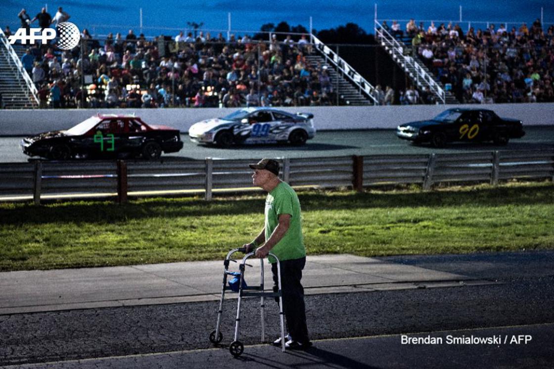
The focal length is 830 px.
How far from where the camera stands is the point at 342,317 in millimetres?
8461

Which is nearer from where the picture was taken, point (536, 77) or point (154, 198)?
point (154, 198)

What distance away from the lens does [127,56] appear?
30703 millimetres

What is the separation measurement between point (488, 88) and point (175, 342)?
111 feet

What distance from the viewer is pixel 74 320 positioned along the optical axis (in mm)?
8250

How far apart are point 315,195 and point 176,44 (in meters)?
14.9

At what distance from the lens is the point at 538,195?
20.1 meters

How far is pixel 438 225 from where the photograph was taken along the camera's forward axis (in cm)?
1571

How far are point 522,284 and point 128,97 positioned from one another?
2317cm

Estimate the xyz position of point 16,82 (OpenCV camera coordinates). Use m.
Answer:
(-9.40, -3.70, 30.09)

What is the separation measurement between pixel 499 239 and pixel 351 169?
5803mm

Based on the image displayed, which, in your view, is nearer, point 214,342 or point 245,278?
point 214,342

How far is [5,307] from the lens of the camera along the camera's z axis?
28.7 feet

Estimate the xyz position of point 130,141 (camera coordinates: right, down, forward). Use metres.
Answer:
(-4.21, -1.24, 24.00)

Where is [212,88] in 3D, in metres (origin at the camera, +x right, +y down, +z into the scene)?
(-2.52, -3.80, 32.84)

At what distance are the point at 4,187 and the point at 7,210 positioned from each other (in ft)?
2.28

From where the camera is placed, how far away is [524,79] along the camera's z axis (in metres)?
39.9

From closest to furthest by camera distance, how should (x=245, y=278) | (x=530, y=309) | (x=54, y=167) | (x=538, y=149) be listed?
(x=530, y=309), (x=245, y=278), (x=54, y=167), (x=538, y=149)

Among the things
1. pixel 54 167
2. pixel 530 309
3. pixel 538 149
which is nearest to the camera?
pixel 530 309

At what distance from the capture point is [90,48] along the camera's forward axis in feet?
97.9

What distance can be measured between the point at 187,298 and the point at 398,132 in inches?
838

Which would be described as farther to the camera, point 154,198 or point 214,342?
point 154,198

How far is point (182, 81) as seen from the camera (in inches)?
1261
